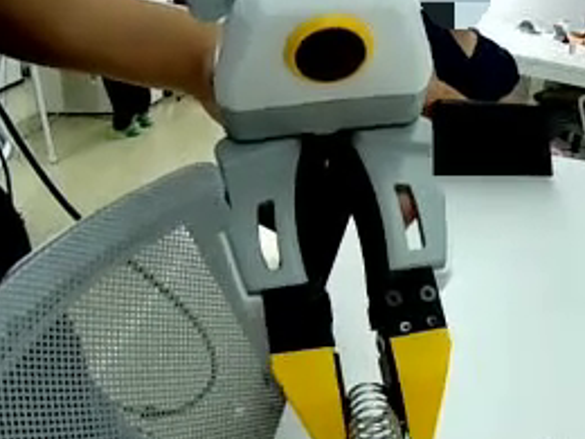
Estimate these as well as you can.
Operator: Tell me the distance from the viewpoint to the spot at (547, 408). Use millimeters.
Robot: 297
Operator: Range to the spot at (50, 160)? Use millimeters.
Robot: 2846
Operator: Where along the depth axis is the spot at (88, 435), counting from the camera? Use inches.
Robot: 9.1
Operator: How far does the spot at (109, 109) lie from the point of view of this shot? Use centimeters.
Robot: 356.2
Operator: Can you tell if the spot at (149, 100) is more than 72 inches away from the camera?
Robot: yes
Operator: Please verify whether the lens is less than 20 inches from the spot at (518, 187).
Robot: no
